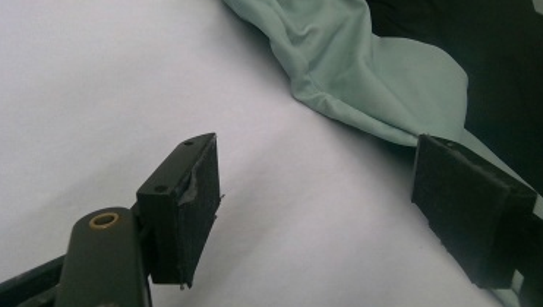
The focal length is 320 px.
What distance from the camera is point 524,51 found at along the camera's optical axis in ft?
0.774

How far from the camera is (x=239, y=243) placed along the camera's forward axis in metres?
0.136

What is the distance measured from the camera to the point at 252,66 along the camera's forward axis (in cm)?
17.7

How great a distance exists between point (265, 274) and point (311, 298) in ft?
0.071

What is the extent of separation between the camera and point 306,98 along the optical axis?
170mm

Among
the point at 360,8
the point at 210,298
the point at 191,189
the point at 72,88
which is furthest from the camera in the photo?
the point at 360,8

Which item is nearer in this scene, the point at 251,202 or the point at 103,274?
the point at 103,274

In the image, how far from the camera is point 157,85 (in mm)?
159

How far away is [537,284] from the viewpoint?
0.063 meters

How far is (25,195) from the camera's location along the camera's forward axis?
0.411 ft

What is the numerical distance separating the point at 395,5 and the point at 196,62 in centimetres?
13.7

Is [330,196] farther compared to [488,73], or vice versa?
[488,73]

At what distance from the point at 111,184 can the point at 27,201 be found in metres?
0.029

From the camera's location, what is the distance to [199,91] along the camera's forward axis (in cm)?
16.3

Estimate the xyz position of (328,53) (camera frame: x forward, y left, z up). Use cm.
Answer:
(17.3, -3.2, 5.5)

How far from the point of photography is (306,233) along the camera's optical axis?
14.4 centimetres

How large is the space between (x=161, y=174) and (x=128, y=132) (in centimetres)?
8.0

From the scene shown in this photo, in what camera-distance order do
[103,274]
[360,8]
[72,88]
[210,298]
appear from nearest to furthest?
[103,274], [210,298], [72,88], [360,8]

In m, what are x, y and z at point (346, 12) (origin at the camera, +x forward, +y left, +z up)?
(0.178, -0.043, 0.080)

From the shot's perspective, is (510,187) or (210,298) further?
(210,298)

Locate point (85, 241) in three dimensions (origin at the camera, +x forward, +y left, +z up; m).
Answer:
(0.063, 0.036, -0.017)

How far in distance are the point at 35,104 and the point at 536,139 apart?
0.924 feet

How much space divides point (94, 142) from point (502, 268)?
0.151 m
